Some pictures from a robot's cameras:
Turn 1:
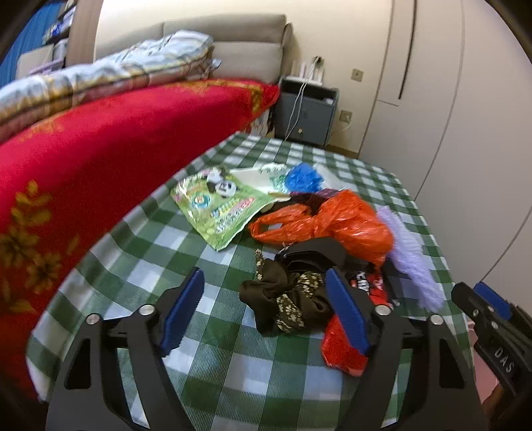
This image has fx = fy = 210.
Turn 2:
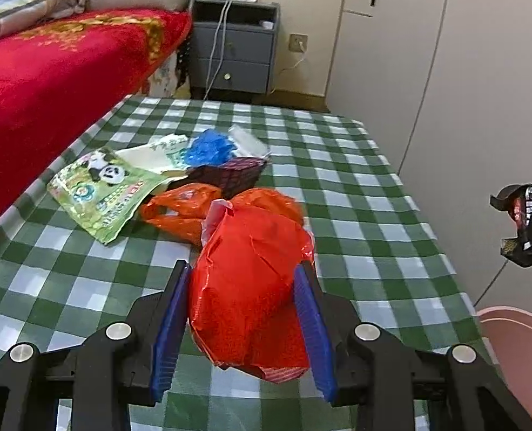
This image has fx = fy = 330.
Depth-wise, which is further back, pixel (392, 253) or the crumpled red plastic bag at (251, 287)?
Pixel (392, 253)
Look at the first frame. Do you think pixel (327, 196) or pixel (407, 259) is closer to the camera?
Pixel (407, 259)
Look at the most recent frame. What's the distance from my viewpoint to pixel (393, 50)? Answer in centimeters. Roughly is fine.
86 cm
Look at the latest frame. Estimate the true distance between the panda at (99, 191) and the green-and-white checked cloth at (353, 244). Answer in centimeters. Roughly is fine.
28 cm
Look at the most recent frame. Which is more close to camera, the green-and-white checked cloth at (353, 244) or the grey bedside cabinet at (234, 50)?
The green-and-white checked cloth
